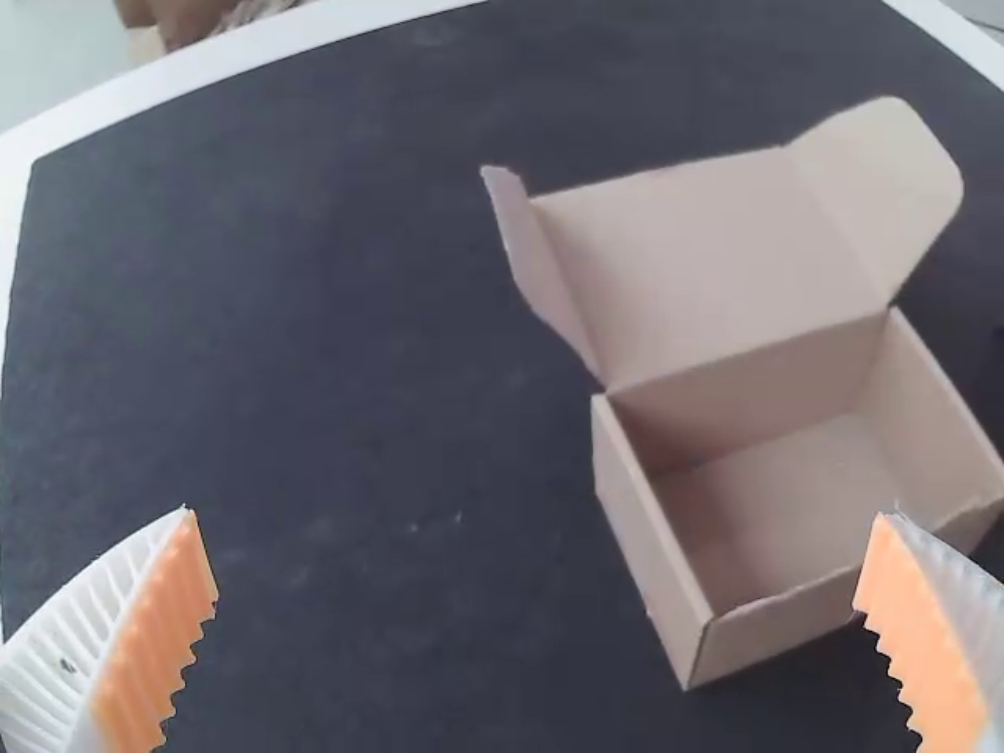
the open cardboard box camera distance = 45 cm.
